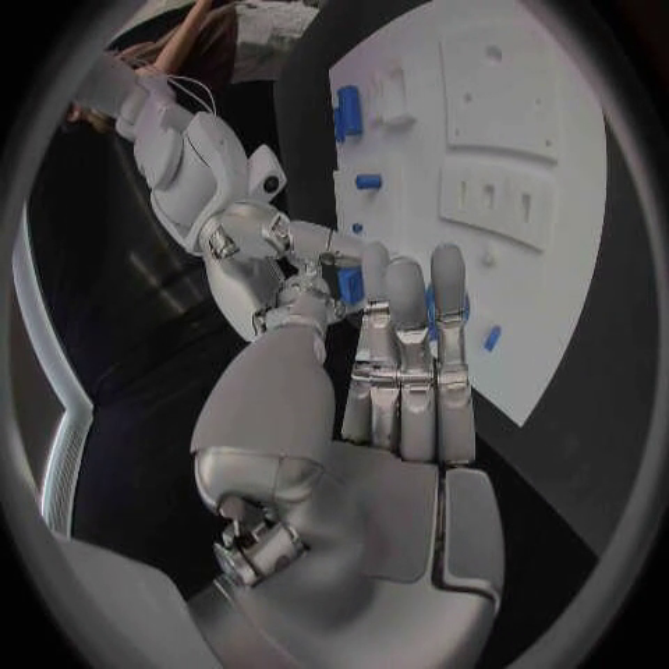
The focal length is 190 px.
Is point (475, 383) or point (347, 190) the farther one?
point (347, 190)

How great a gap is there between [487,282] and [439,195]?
92 millimetres

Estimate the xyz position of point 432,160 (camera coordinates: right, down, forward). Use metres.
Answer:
(0.105, -0.154, 0.160)

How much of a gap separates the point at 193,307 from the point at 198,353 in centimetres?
32.3

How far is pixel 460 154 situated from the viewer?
13.2 centimetres

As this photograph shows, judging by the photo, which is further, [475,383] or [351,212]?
[351,212]

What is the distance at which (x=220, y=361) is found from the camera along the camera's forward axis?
1.009 metres

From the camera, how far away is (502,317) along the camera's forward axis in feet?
0.509

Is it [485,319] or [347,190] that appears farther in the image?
[347,190]

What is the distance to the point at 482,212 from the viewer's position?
0.134 m

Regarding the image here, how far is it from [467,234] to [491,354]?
11.3cm

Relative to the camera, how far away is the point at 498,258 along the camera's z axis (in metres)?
0.141

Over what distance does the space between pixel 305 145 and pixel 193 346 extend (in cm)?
133.5

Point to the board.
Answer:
[556,266]

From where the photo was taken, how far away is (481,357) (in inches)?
7.47

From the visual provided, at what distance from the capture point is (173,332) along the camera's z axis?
3.704 feet

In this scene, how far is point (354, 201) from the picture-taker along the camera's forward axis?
0.906 feet

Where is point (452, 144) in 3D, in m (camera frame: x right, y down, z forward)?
(0.113, -0.151, 0.130)
